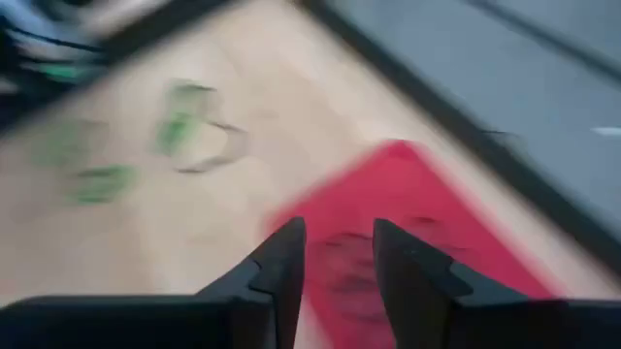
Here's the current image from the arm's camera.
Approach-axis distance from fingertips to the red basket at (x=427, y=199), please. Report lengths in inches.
About 5.4 inches.
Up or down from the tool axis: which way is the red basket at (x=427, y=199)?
To aim directly at the red basket at (x=427, y=199), the end effector must shift, in its own frame, down.
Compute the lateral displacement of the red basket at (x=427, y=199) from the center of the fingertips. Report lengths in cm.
8.3 centimetres to the right to line up with the red basket at (x=427, y=199).
